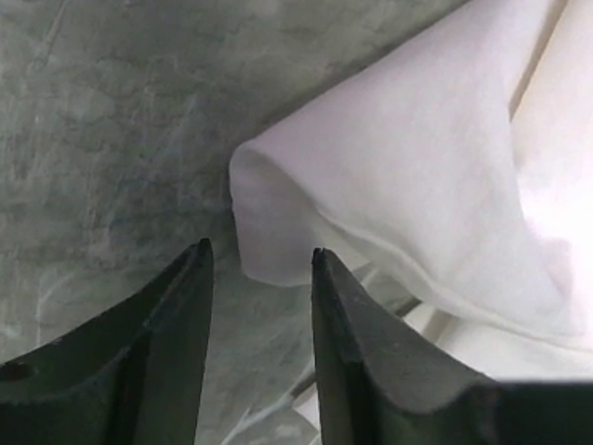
Given point (142, 431) and point (280, 137), the farther one from the lens is point (280, 137).
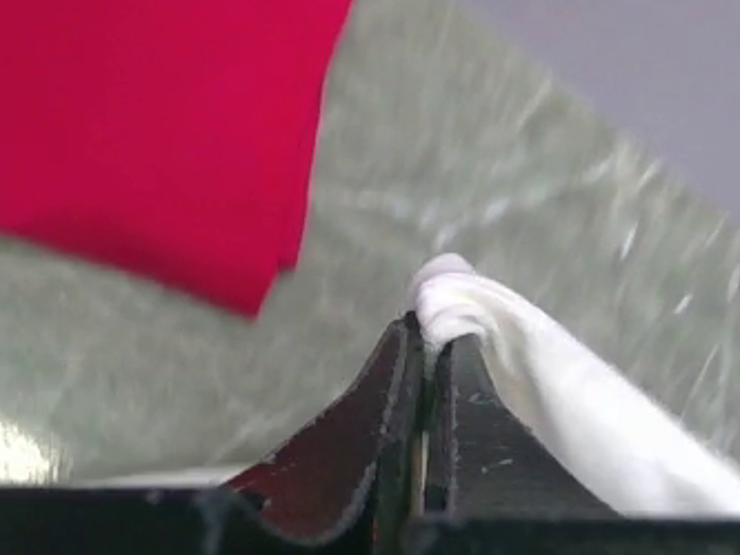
Given point (378, 54) and point (130, 540), the farther one from the lens is point (378, 54).
